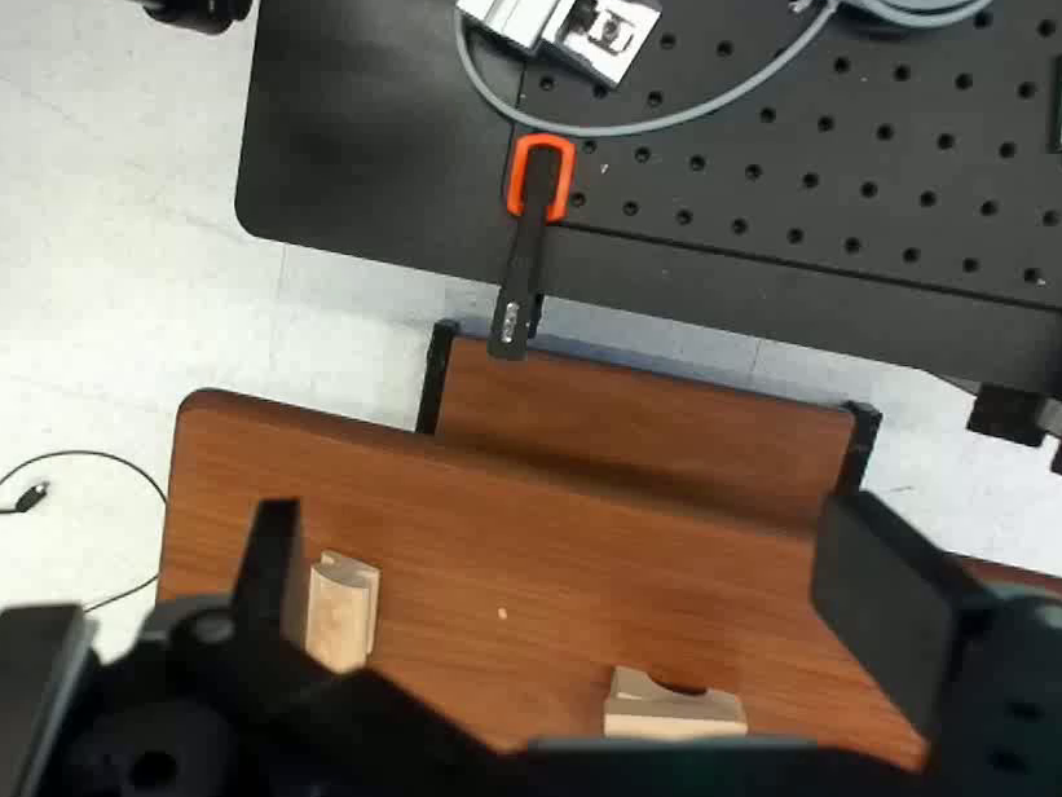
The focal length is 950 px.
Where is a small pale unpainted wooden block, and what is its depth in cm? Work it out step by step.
Pixel: (653, 712)
Edge pixels: (606, 700), (743, 711)
Size in the image = sqrt((743 - 606)^2 + (711 - 700)^2) = 137 px
Physical size ≈ 6.4 cm
Distance = focal length * physical size / size in the image = 950 * 6.4 / 137 = 44.4 cm
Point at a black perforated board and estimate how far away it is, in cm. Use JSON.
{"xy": [884, 172], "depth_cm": 43.6}
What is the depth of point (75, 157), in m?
1.29
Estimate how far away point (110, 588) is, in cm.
143.9
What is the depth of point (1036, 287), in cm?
43.2
